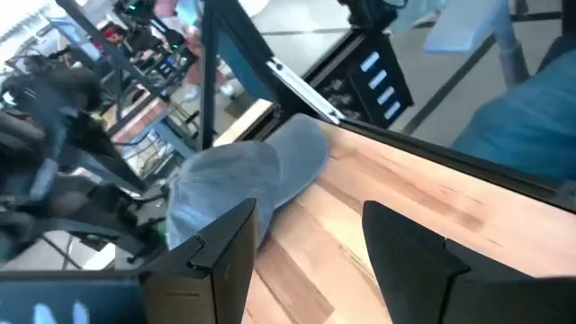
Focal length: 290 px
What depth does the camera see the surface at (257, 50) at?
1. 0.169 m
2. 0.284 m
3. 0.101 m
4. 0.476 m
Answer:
4.
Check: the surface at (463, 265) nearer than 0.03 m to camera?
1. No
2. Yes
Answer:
1.
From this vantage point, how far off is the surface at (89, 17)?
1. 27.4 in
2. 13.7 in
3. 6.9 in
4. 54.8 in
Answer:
4.
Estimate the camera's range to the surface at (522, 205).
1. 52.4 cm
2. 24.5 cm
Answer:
2.
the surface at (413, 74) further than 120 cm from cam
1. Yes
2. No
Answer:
1.
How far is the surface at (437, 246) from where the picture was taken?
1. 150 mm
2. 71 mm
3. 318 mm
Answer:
2.
